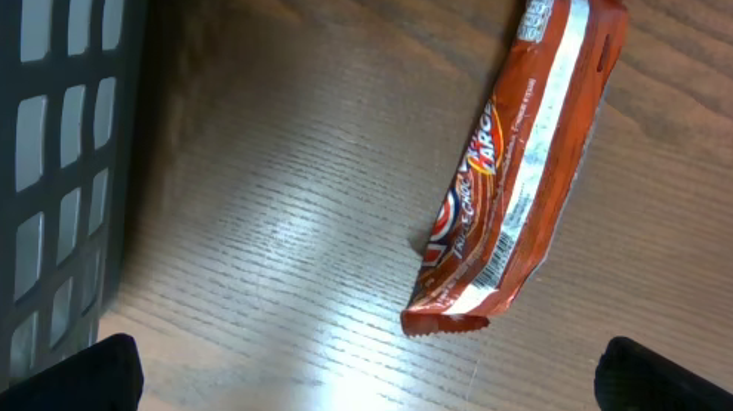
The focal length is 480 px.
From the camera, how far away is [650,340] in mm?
253

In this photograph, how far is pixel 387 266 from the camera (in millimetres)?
248

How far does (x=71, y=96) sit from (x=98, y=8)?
1.20 inches

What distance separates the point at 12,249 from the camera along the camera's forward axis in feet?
0.442

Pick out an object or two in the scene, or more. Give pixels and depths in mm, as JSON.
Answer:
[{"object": "candy bar", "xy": [524, 150], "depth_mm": 192}]

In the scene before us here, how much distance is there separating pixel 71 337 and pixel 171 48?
132 mm

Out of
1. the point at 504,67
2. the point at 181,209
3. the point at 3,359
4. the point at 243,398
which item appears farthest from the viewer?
the point at 243,398

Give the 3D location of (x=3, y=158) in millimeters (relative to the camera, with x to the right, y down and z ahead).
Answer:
(-92, -12, 121)

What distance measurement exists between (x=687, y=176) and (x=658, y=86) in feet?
0.152

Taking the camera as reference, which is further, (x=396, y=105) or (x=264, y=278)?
(x=264, y=278)

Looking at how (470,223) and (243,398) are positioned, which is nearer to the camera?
(470,223)

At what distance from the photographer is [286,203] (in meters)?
0.240

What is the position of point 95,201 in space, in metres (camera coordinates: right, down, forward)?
(-0.106, -0.001, 0.186)

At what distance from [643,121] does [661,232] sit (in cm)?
5.7

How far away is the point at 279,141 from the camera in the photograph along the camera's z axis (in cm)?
23.0

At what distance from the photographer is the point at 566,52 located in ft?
0.596

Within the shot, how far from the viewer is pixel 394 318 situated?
10.17 inches

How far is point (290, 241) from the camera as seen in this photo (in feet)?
0.812
